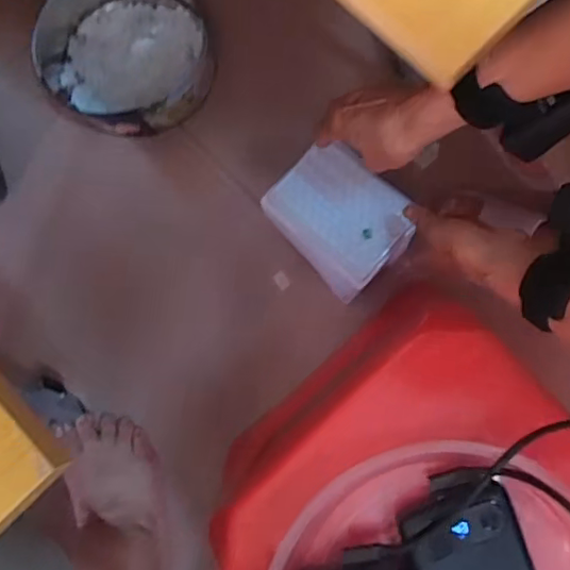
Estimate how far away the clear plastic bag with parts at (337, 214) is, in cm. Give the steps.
Edges: (292, 166), (390, 264)
Real size: about 13.2 cm
Apparent size = sqrt((390 - 292)^2 + (264 - 166)^2) = 139 px
Focal length: about 610 px
Depth = focal length * real size / apparent size = 610 * 13.2 / 139 = 57.9 cm
